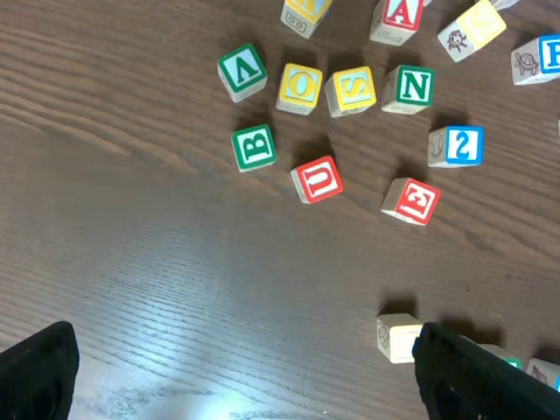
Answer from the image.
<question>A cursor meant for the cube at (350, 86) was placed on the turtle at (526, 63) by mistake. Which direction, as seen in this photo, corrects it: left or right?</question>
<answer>Left.</answer>
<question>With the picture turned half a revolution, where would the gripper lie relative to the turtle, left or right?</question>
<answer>Right.</answer>
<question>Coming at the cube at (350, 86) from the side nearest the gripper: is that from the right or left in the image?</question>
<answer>Left.</answer>
